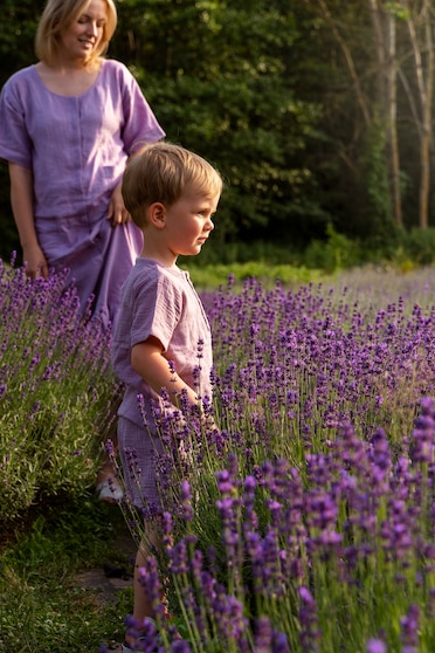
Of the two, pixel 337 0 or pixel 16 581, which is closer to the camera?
pixel 16 581

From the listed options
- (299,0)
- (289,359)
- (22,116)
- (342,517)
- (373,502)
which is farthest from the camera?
(299,0)

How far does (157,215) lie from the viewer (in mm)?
3039

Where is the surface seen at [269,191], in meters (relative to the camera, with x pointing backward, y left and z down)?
(-22.21, -1.21, -3.13)

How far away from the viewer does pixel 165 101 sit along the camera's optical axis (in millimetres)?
18393

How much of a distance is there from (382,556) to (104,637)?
1.75 meters

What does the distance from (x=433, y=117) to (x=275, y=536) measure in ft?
77.6

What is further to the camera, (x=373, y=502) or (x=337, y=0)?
(x=337, y=0)

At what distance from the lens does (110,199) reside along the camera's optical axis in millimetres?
4874

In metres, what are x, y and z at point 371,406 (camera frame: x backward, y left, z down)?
(-2.93, -0.47, 0.25)

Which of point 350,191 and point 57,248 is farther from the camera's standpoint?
point 350,191

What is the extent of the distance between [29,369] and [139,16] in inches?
610

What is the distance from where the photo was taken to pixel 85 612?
11.3 feet

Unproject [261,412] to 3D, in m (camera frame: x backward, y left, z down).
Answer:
(-2.95, -0.13, 0.26)

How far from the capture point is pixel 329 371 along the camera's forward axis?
327cm

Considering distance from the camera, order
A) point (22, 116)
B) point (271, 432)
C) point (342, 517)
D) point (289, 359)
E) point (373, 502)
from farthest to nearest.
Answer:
point (22, 116), point (289, 359), point (271, 432), point (342, 517), point (373, 502)

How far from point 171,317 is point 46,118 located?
7.18ft

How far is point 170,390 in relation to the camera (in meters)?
2.93

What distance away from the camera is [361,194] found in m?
21.4

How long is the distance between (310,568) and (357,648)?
0.49 meters

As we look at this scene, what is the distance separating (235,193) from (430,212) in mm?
5352

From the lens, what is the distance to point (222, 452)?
2.88 metres

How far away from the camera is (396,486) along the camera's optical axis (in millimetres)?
1967
